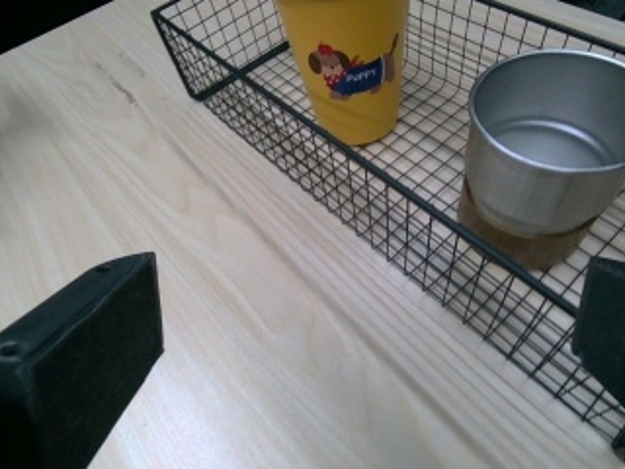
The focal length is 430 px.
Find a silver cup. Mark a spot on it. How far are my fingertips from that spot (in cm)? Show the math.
Where the fingertips would meet: at (357, 259), depth ≈ 11.2 cm
Silver cup: at (569, 110), depth ≈ 21.6 cm
Forward = object depth - fingertip depth = 21.6 - 11.2 = 10.4 cm
Right of the fingertips ≈ 11.7 cm
Down from the fingertips ≈ -7.0 cm
Total distance = √(forward² + right² + down²) = √(10.4² + 11.7² + (-7.0)²) = 17.1 cm
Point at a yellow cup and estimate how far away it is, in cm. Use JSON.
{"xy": [346, 34], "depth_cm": 22.4}
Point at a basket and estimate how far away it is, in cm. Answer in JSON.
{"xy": [374, 170], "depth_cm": 18.2}
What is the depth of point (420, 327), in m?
0.22
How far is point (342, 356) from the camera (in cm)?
22.0
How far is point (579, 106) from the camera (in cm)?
21.1
